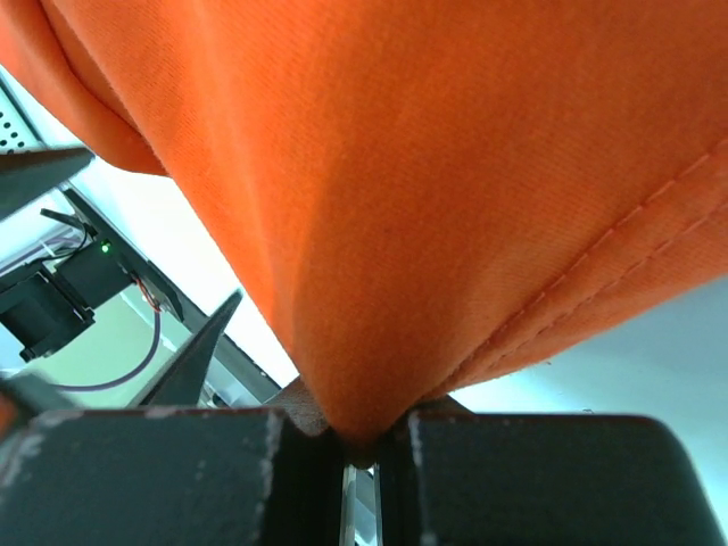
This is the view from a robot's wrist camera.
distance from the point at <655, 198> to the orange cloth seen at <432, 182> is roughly 38mm
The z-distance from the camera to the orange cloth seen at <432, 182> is 69mm.
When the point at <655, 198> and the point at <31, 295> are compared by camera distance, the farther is the point at <31, 295>.
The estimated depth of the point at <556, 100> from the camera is 65mm.
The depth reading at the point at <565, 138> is 67mm.
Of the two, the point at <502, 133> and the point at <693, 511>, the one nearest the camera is the point at <693, 511>.
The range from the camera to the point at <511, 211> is 71mm.
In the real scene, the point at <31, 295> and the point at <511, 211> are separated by 523mm, point to point.
